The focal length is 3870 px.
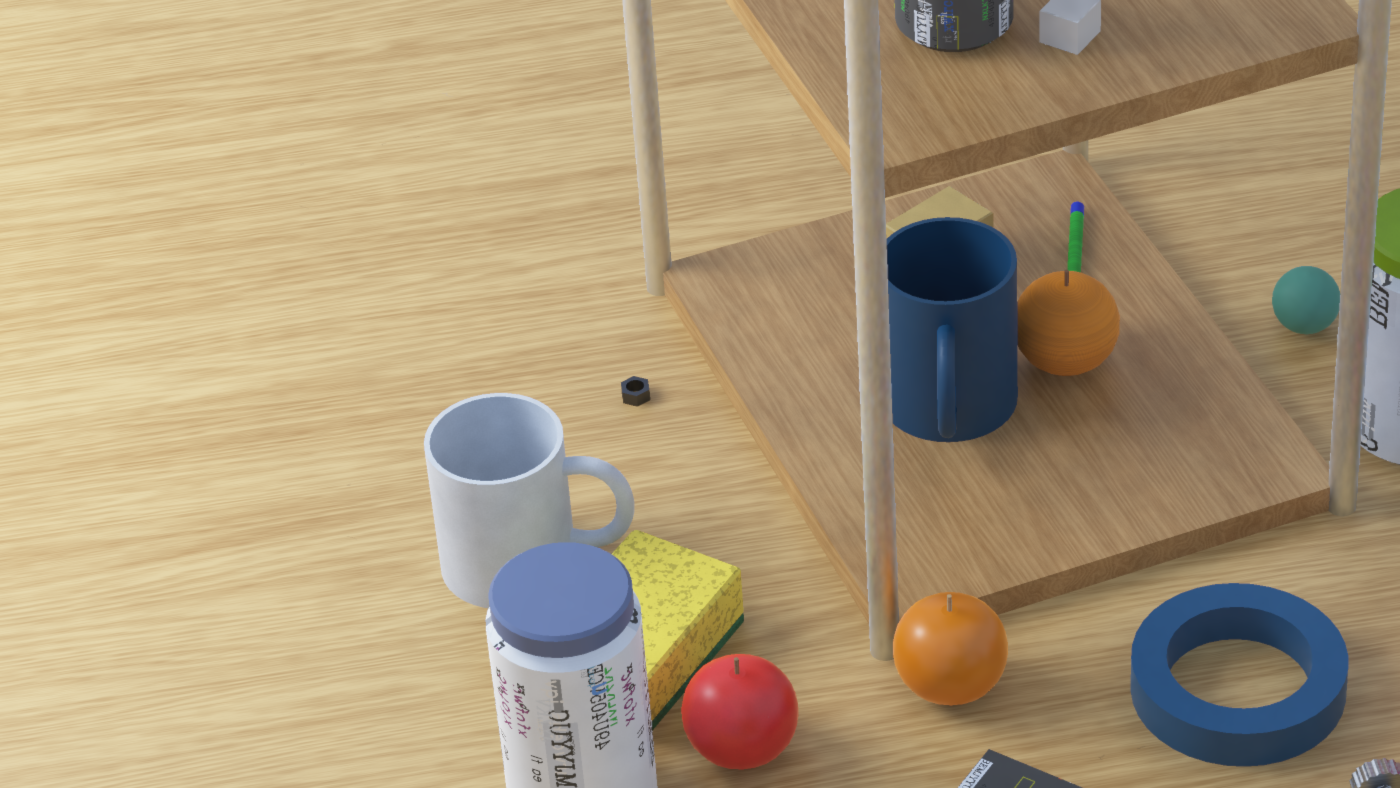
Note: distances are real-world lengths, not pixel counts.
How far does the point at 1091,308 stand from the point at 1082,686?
0.799ft

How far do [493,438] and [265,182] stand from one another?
1.217ft

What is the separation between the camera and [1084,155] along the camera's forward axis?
238.3cm

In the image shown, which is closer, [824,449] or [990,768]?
[990,768]

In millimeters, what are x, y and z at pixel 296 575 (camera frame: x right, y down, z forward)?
(-225, 101, 2155)

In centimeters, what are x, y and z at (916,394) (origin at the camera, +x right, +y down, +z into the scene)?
(12.1, 0.0, 216.7)

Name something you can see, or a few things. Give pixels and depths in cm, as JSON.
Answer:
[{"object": "mug", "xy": [506, 488], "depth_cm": 206.8}, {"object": "block", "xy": [1070, 24], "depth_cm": 193.1}]

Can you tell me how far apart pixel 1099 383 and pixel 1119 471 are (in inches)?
3.01

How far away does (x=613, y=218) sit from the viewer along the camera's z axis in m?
2.39

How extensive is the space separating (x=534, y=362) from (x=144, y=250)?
27.5 centimetres

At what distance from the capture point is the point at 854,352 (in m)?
2.25

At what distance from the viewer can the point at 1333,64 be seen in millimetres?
1945

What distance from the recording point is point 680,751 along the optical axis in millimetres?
2034

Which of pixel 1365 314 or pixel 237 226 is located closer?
pixel 1365 314

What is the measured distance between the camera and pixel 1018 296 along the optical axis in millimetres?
2278

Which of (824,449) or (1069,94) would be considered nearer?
(1069,94)

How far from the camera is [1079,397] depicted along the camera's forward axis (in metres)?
2.21

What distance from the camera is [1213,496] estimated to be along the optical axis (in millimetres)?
2136
